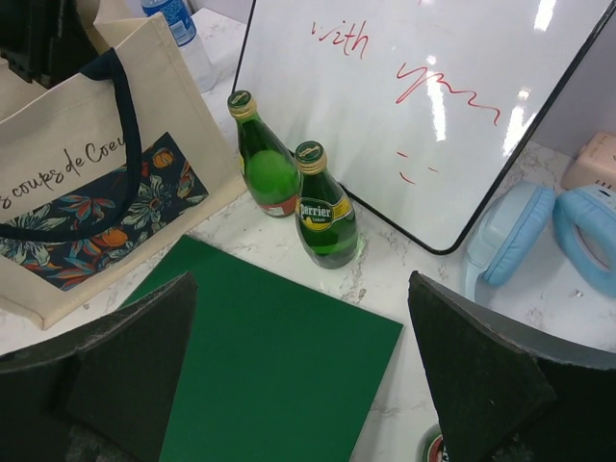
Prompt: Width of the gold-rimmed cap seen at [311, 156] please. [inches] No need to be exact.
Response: 1 inch

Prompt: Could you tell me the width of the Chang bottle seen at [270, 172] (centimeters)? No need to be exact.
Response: 5 centimeters

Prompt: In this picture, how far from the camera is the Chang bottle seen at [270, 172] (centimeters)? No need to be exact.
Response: 44 centimeters

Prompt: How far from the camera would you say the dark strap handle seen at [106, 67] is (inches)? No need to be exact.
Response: 13 inches

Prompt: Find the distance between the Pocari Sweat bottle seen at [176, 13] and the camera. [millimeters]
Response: 574 millimeters

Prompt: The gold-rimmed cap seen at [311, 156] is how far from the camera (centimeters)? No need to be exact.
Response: 32 centimeters

